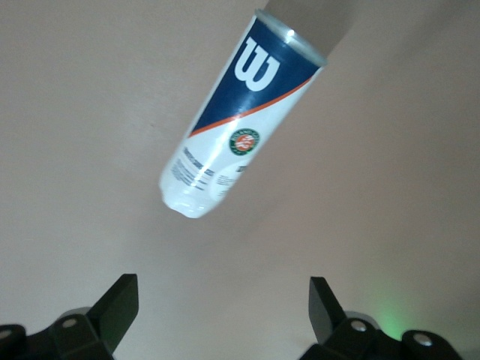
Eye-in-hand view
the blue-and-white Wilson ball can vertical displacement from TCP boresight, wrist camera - 10.2 centimetres up
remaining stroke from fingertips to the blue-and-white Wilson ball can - 10.1 centimetres
